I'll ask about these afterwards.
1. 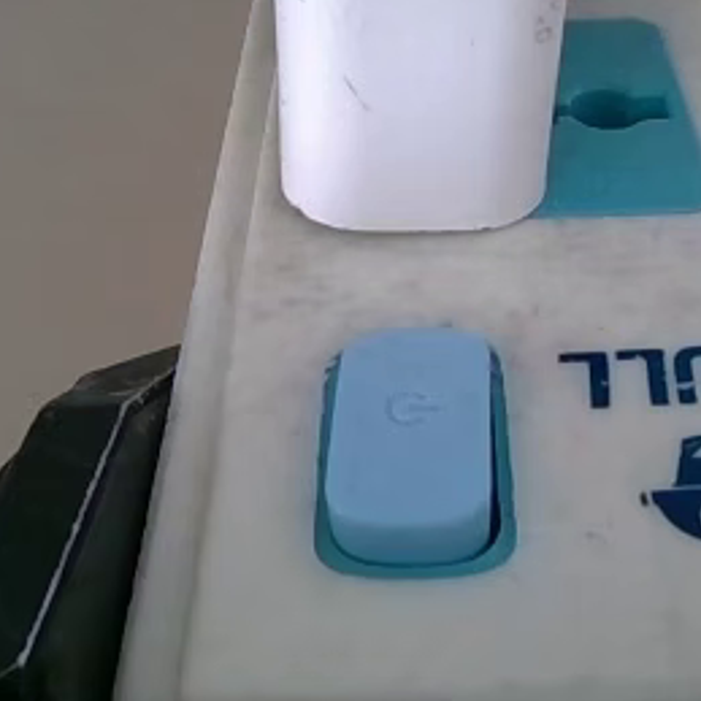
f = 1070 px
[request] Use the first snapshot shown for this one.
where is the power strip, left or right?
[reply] right
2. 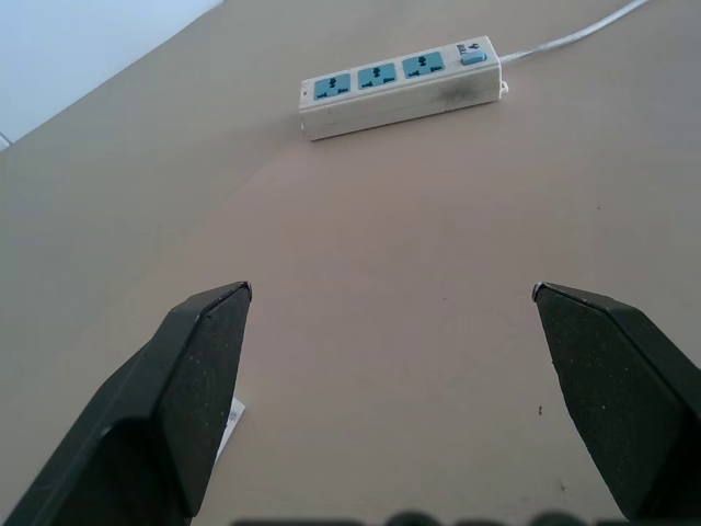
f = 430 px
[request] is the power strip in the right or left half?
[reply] right
